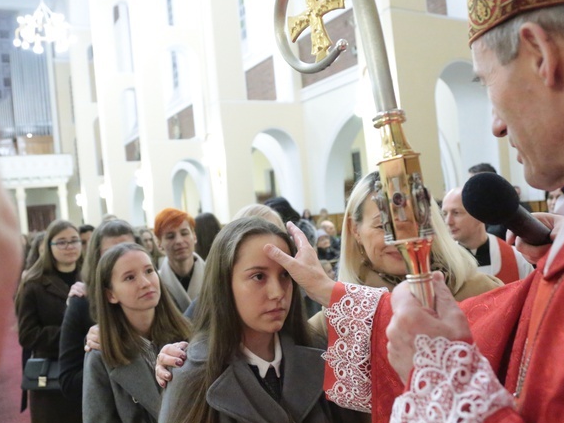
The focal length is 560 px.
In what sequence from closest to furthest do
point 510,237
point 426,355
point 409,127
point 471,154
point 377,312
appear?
point 426,355 < point 377,312 < point 510,237 < point 409,127 < point 471,154

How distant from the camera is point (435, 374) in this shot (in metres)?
0.88

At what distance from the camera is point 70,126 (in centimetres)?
2499

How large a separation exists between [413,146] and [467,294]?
5111 millimetres

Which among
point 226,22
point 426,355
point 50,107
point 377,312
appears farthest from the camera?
point 50,107

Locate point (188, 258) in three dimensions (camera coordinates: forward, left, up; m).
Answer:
(4.03, 0.68, -0.34)

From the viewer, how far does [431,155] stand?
7471 millimetres

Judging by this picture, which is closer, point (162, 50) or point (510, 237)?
point (510, 237)

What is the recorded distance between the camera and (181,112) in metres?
17.7

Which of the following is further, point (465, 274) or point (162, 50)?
point (162, 50)

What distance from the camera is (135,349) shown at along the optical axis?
2476mm

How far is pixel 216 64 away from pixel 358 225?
978cm

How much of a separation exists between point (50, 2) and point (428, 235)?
27.9 metres

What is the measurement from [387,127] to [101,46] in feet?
55.8

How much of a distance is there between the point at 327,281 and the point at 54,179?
24030 mm

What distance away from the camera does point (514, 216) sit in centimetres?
128

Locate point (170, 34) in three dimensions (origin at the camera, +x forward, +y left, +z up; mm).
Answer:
(13116, 2614, 4143)

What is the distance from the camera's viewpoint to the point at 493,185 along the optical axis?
4.29 ft

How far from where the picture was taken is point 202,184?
14865 millimetres

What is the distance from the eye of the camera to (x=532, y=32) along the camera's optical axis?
0.98 meters

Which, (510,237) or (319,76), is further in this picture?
(319,76)

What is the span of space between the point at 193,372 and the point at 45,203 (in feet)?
85.8

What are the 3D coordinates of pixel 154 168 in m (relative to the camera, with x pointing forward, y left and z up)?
(13.73, 3.15, 1.06)
